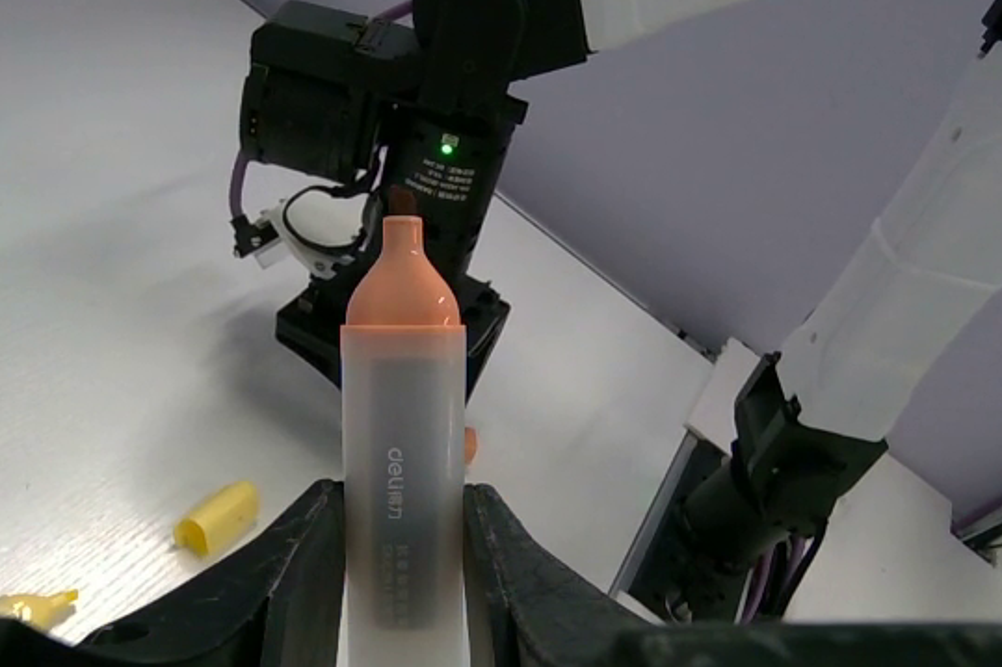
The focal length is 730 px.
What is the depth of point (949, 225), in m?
0.329
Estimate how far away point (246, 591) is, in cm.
8.9
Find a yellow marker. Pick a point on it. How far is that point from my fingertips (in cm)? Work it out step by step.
Where the fingertips would meet: at (404, 496), depth: about 14.9 cm
Yellow marker: at (207, 532), depth: about 34.9 cm
Ahead = object depth - fingertip depth = 34.9 - 14.9 = 20.0 cm
Right of the fingertips: about -10.3 cm
Down from the fingertips: about 3.9 cm
Straight-line distance = sqrt(ahead^2 + right^2 + down^2) = sqrt(20.0^2 + (-10.3)^2 + 3.9^2) = 22.8 cm
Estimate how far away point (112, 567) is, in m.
0.335
